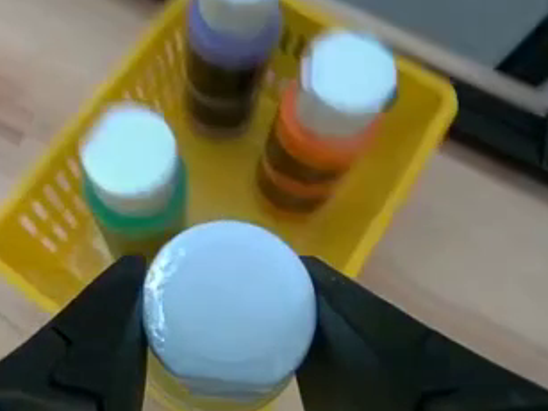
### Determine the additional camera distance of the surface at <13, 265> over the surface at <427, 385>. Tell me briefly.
Just about 5.1 inches.

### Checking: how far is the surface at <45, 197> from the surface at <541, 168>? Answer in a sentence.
It comes to 8.4 inches.

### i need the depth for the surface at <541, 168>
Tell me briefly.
About 11.0 inches from the camera.

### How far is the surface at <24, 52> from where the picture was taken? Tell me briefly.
Depth: 10.8 inches.

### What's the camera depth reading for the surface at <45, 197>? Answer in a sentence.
I'd say 8.1 inches.

